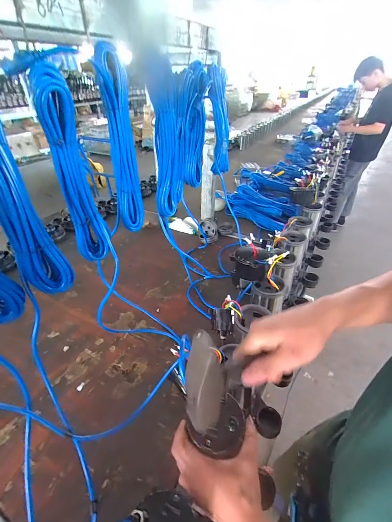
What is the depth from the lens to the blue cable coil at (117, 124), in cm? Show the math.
Opposite edges: (104, 41), (137, 231)
Real size parallel to the image plane ≈ 40.4 cm
Apparent size = √((137 − 104)² + (231 − 41)²) = 193 px
Focal length ≈ 250 px
Distance = focal length × real size ÷ apparent size = 250 × 40.4 ÷ 193 = 52.3 cm
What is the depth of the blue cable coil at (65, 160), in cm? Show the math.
Opposite edges: (40, 59), (101, 259)
Real size parallel to the image plane ≈ 38.0 cm
Apparent size = √((101 − 40)² + (259 − 59)²) = 209 px
Distance = focal length × real size ÷ apparent size = 250 × 38.0 ÷ 209 = 45.5 cm
